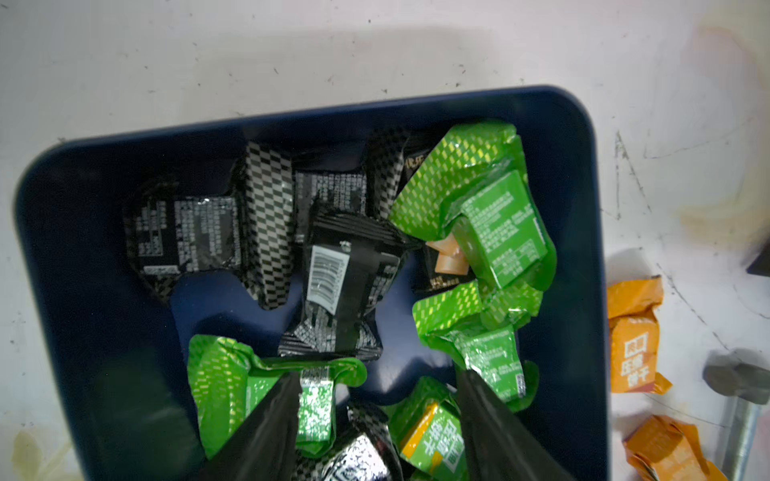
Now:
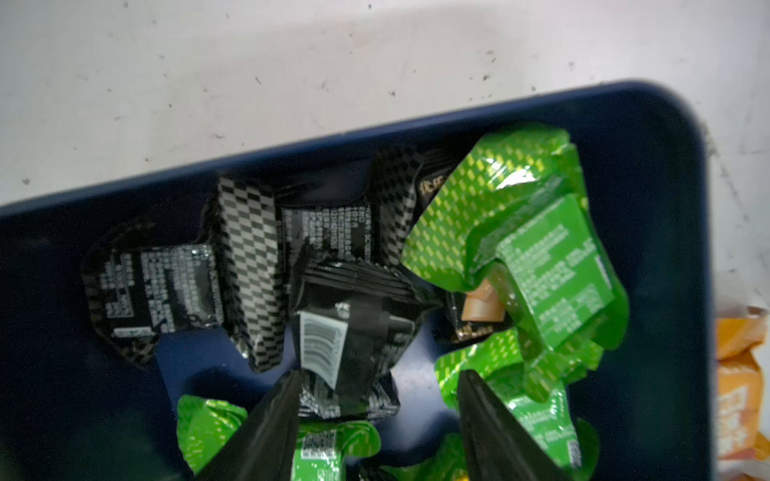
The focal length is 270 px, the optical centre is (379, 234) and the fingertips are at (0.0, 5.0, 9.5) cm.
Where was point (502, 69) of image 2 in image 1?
[470, 79]
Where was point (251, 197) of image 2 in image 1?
[273, 159]
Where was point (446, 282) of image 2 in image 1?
[424, 235]
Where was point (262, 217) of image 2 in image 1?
[281, 175]
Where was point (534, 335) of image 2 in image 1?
[489, 279]
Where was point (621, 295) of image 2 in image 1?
[551, 249]
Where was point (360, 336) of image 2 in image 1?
[357, 266]
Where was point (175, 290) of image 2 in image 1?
[202, 234]
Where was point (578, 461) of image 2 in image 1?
[523, 391]
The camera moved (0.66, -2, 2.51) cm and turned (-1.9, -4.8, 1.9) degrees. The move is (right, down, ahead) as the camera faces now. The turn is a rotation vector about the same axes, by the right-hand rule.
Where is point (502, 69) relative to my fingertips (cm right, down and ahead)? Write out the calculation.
Match in image 1: (470, 79)
Lens distortion: small, but non-square pixels can throw off triangulation
Depth ≈ 11.4 cm
Right of the camera ≈ 5.2 cm
Down from the camera ≈ -6.5 cm
Offset = (right, down, depth) − fingertips = (5.2, -6.5, 11.4) − (0.0, 5.0, 9.5) = (5.2, -11.5, 1.9) cm
Between the fingers? no
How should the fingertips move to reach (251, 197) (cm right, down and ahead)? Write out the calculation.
Match in image 1: (273, 159)
Lens distortion: small
With the camera's turn undone = (273, 159) rotated by (1.9, 4.8, -1.9) degrees = (295, 155)
Shift in x = 295 − 251 = 44 px
Pixels from centre = 295 − 379 = -84 px
Depth = (focal length × move right − pixels from centre × move ahead) ÷ shift = (270 × 0.66 − (-84) × 2.51) ÷ 44 = (178.2 − (-210.84)) ÷ 44 = 389.04 ÷ 44 = 8.8 cm
Right of the camera = (x − centre x) × depth ÷ focal length = (251 − 379) × 8.8 ÷ 270 = -4.2 cm
Down from the camera = (y − centre y) × depth ÷ focal length = (197 − 234) × 8.8 ÷ 270 = -1.2 cm
Offset = (right, down, depth) − fingertips = (-4.2, -1.2, 8.8) − (0.0, 5.0, 9.5) = (-4.2, -6.2, -0.7) cm
Between the fingers? no
